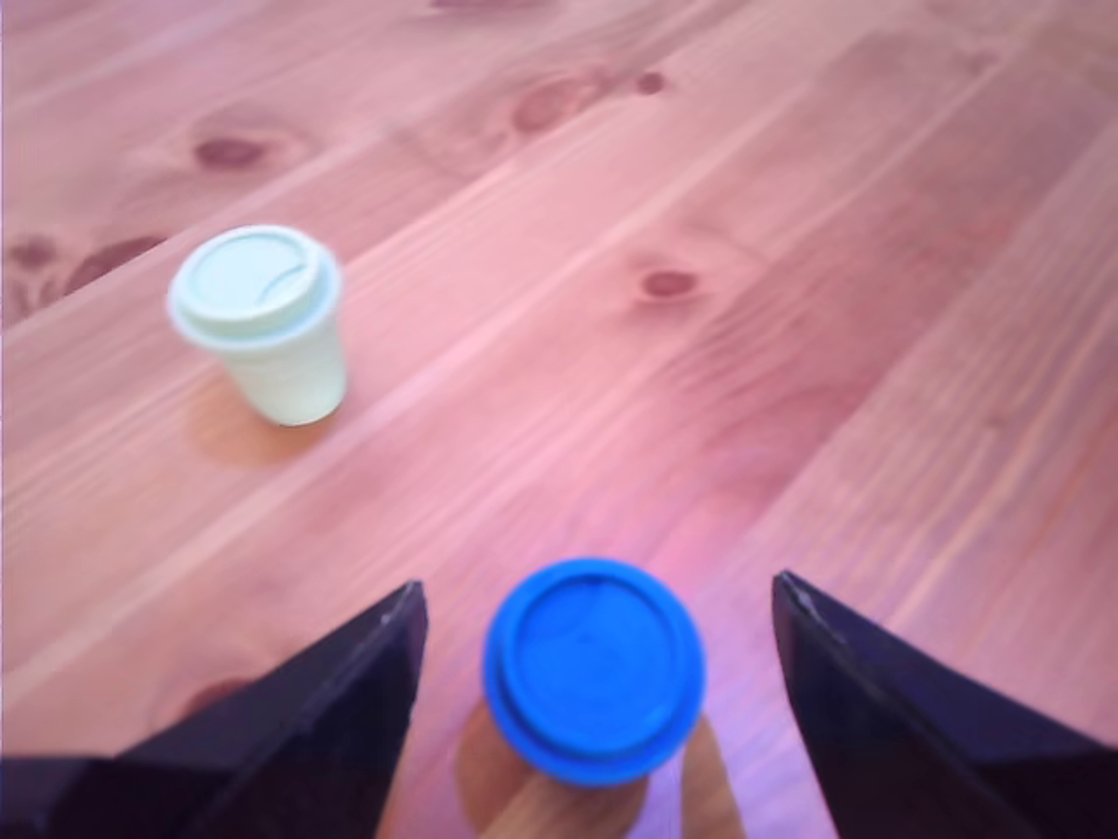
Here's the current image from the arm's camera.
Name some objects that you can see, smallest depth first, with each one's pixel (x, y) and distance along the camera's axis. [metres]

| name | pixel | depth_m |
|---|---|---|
| blue bottle cap | [594, 670] | 0.127 |
| light green toy cup | [264, 301] | 0.170 |

